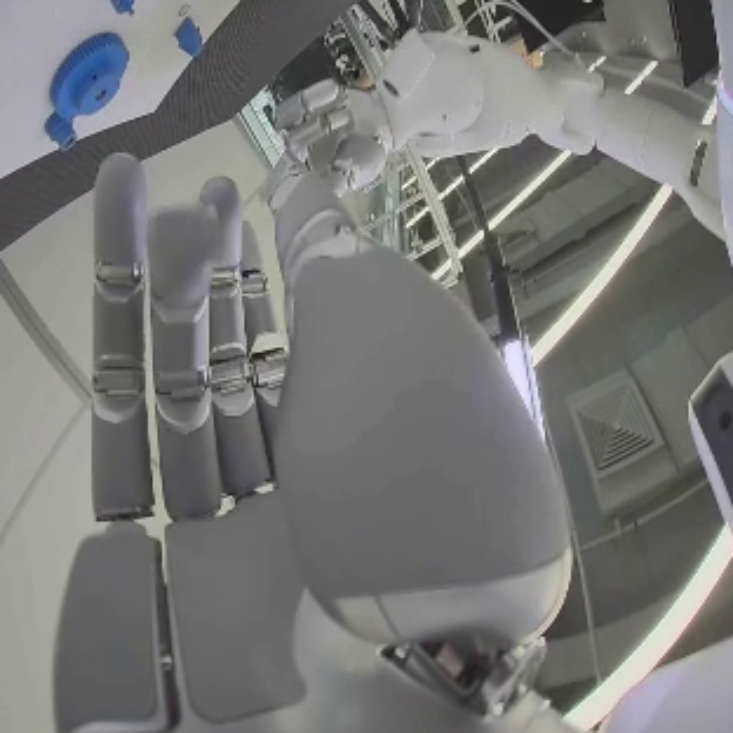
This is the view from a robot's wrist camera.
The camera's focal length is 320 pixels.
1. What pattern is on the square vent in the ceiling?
Nested concentric squares
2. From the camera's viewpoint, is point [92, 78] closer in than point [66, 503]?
Yes
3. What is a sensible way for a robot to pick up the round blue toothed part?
Grip it gently by its outer rim so the teeth aren't damaged.
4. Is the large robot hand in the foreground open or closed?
Open, with fingers extended
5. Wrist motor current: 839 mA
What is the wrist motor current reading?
839 mA
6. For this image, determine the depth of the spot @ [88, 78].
The depth is 117 mm.
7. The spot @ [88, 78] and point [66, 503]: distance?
1210 mm
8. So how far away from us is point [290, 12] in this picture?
Somewhere near 323 mm.
